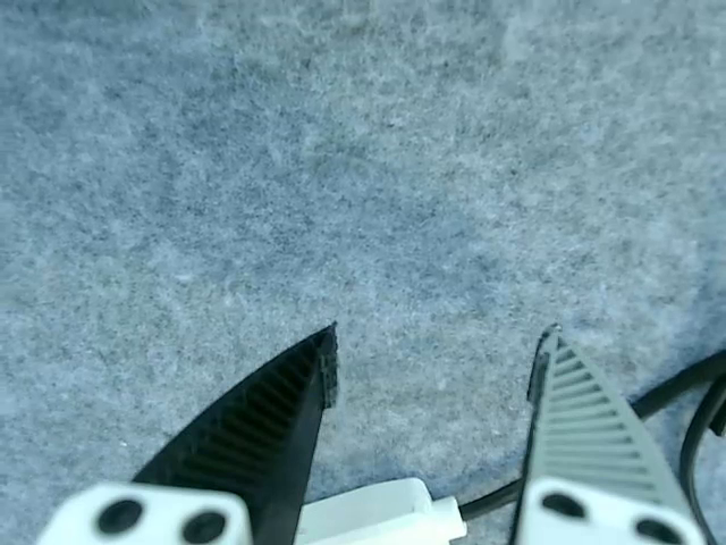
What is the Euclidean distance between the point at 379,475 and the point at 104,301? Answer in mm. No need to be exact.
94 mm.

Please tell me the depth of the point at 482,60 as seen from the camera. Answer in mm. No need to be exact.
118 mm.

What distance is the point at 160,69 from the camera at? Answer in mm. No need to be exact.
123 mm.

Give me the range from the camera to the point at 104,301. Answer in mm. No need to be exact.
143 mm.

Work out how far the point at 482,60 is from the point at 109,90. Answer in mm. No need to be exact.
90 mm.

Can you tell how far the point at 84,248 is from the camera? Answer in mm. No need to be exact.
139 mm.

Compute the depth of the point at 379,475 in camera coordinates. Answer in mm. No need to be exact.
156 mm.

